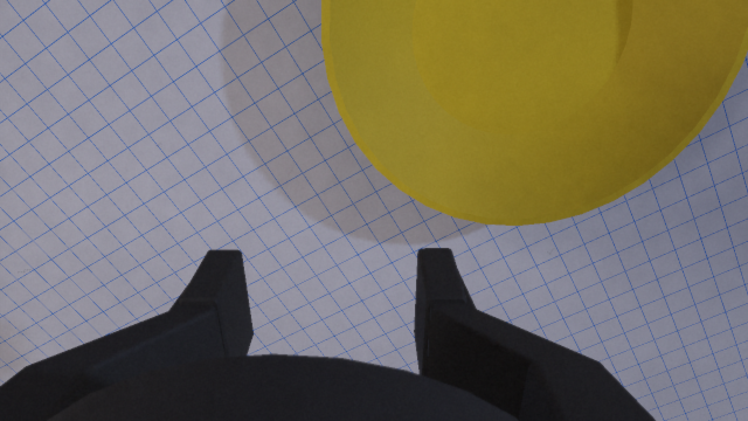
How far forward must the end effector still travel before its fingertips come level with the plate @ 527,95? 9.9 centimetres.
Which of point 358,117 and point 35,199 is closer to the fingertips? Point 358,117.
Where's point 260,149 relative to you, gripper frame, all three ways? Left by 3.9 centimetres, up by 0.1 centimetres and forward by 10.5 centimetres.
